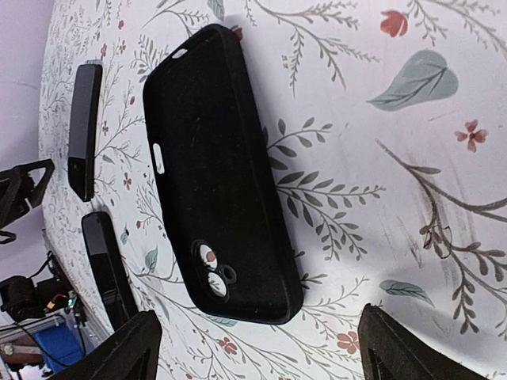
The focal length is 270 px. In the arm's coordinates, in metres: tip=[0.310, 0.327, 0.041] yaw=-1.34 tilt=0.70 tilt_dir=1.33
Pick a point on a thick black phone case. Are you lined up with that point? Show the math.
Thick black phone case: at (217, 190)
Where the gripper would land, going straight down: (289, 301)
Gap right in the image ~ -0.042 m
Gap up in the image ~ 0.046 m
Image right, in the arm's axes = (cos(yaw), sin(yaw)) = (cos(-1.34), sin(-1.34)) = (0.229, -0.973)
Image up, in the arm's axes = (-sin(yaw), cos(yaw)) = (0.973, 0.229)
Move = gap right * image right + gap up * image up = -0.042 * (0.229, -0.973) + 0.046 * (0.973, 0.229) = (0.035, 0.051) m
Goal = tip + move = (0.310, 0.327) + (0.035, 0.051) = (0.345, 0.378) m
Length of the move = sqrt(0.035**2 + 0.051**2) = 0.062 m
Lined up (within 0.02 m)? 0.062 >= 0.02, so no
